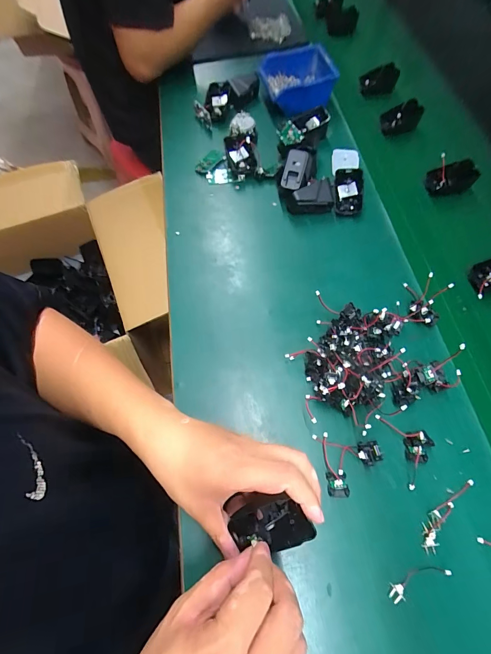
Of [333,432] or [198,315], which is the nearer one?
[333,432]

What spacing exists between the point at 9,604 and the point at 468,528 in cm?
38.9

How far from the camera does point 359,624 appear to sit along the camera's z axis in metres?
0.306

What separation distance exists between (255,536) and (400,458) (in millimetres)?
185

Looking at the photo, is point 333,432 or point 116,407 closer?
point 116,407

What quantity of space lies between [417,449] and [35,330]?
42.5 cm

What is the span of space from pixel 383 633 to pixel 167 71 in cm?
93.6

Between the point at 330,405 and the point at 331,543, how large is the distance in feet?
0.457

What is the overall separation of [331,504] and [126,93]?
83.2 centimetres

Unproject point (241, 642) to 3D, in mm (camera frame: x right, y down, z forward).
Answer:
(-2, 190, 198)

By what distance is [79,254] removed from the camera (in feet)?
2.642

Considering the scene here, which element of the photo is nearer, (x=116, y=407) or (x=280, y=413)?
(x=116, y=407)

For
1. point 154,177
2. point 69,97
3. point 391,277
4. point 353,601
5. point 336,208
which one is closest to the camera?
point 353,601

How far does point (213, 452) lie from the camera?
0.284m

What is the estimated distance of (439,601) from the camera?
0.308m

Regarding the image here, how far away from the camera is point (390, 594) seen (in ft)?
1.022

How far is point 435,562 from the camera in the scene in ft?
1.052

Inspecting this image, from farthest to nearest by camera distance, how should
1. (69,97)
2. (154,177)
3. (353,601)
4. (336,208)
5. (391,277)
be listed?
(69,97), (154,177), (336,208), (391,277), (353,601)

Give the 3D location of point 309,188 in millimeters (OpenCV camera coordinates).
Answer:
(97, -210, 500)

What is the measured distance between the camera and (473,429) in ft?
1.230

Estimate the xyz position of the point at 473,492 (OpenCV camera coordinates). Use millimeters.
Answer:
(239, 174, 346)

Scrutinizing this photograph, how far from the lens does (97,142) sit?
1376 millimetres

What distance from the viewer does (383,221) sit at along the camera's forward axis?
50.2 cm
